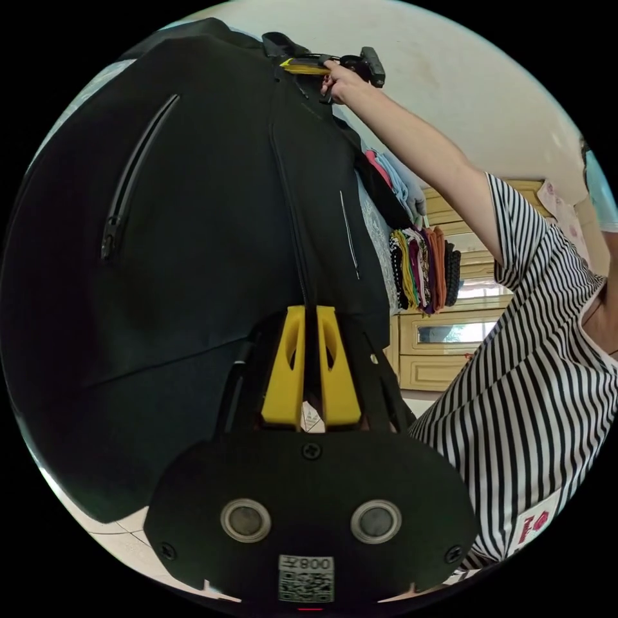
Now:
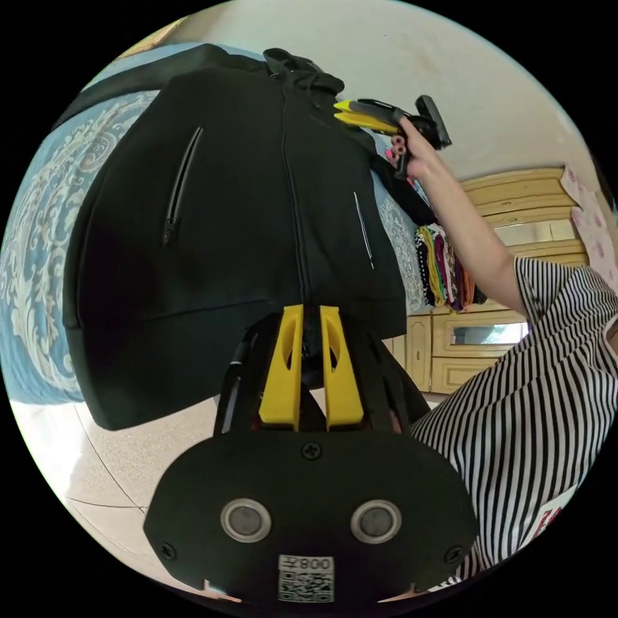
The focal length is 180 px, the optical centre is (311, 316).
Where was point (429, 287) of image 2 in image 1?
[402, 291]
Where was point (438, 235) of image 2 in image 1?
[413, 240]
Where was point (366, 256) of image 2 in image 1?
[352, 263]
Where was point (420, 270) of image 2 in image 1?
[394, 274]
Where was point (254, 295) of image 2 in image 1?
[237, 330]
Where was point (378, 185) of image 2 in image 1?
[360, 185]
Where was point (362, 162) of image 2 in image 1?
[348, 160]
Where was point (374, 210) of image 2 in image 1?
[359, 211]
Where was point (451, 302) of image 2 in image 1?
[424, 307]
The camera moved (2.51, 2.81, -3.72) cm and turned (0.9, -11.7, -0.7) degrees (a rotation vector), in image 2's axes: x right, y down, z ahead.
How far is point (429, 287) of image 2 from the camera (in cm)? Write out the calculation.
Same point in image 1: (402, 291)
Lens distortion: too large to triangulate
Depth by eye ≈ 57.3 cm
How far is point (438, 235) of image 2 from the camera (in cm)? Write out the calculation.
Same point in image 1: (413, 240)
Lens distortion: too large to triangulate
Depth by eye ≈ 53.4 cm
